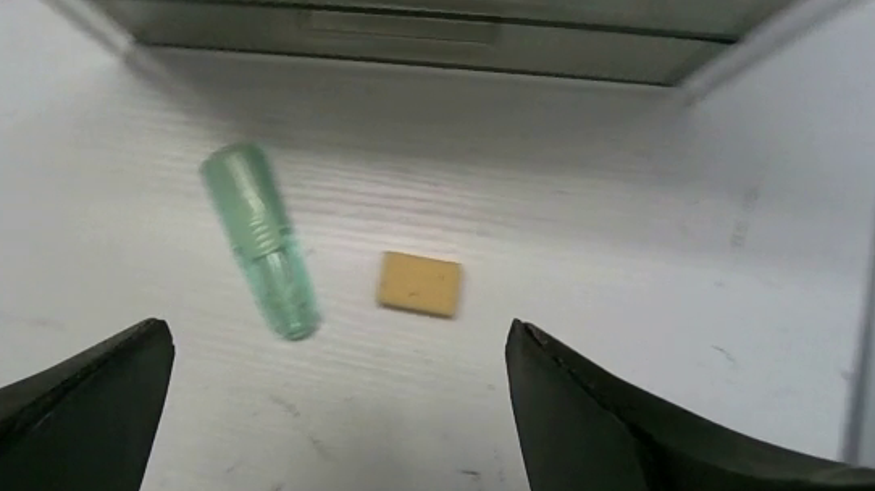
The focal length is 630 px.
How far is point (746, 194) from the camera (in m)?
0.264
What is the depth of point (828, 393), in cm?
26.0
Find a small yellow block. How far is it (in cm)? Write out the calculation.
Pixel: (417, 283)
Edge pixels: (381, 277), (459, 291)
Size in the image = √((459 - 381)² + (291 - 277)²) = 79 px
Real size ≈ 3.3 cm
Depth = focal length · real size / size in the image = 630 · 3.3 / 79 = 26.3 cm
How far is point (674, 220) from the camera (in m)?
0.266
